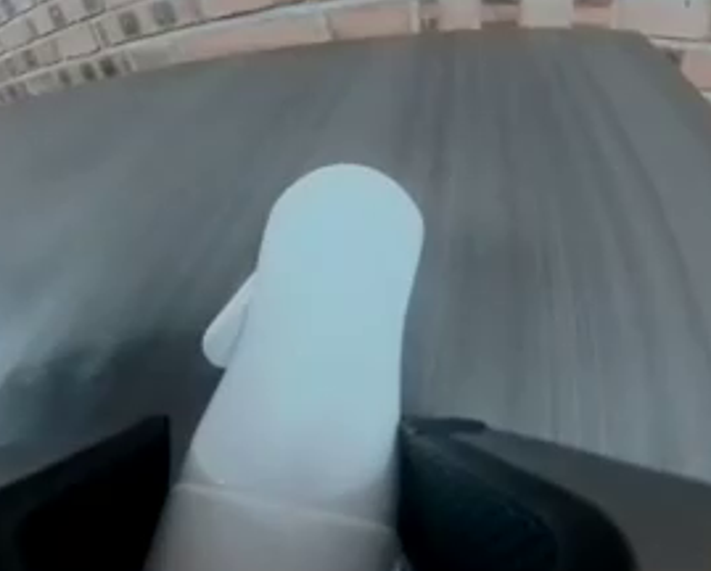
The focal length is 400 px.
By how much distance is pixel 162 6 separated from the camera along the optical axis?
45.6cm

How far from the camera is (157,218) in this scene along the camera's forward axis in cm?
21.6

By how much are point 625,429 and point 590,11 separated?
47.5 centimetres

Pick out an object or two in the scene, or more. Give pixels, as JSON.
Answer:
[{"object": "bottle", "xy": [310, 429]}]

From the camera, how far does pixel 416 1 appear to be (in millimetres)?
408

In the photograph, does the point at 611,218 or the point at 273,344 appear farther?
the point at 611,218

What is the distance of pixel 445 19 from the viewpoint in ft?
1.376

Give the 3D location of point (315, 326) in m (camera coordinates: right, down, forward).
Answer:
(-0.009, 0.010, 0.097)

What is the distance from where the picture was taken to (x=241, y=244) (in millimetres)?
192

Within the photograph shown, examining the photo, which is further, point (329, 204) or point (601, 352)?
point (601, 352)

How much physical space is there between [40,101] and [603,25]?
82.7cm

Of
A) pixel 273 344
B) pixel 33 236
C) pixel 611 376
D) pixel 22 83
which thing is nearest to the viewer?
pixel 273 344

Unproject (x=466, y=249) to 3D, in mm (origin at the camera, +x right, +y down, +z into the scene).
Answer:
(48, -15, 173)

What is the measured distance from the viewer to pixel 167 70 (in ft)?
1.411

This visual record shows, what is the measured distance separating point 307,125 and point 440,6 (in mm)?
299

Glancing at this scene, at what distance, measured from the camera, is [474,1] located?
0.395m

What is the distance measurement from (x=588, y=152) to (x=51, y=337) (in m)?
0.302

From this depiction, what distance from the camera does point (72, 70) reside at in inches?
22.65
